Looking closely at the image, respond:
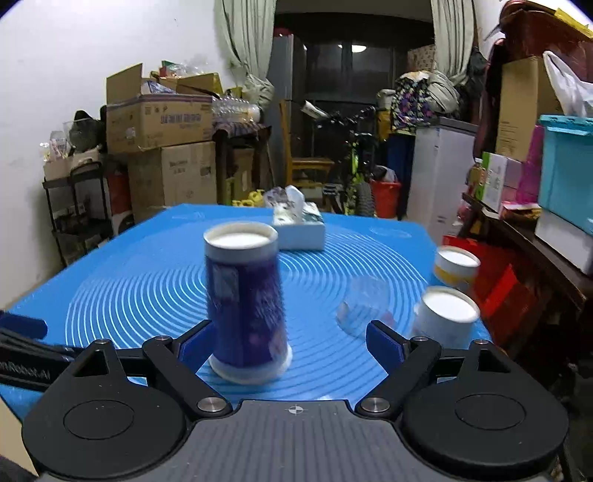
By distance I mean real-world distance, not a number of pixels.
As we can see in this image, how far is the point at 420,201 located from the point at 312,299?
5.003 ft

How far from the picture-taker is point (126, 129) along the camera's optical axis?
0.832 meters

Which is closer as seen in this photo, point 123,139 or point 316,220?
point 316,220

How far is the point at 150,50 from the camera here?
3.865 ft

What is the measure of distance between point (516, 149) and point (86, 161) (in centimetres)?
164.6

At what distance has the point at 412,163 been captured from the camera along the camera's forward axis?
74.93 inches

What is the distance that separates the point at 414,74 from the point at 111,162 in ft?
6.807

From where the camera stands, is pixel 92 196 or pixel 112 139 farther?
pixel 92 196

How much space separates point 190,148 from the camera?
1.078 metres

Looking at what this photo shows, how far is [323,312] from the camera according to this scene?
315 millimetres

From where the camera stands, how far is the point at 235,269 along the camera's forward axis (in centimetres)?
18.0

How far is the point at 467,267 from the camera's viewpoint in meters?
0.249

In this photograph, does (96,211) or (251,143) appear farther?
(251,143)

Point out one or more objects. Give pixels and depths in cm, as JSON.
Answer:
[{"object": "cup", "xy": [247, 300], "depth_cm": 18.9}, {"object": "tissue box", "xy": [298, 226], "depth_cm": 44.6}]

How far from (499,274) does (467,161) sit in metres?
0.678

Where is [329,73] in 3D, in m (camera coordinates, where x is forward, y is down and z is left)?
(2.506, -2.048, -0.364)

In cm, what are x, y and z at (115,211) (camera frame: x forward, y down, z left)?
(104.9, -22.3, 81.7)

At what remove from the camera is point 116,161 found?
39.07 inches
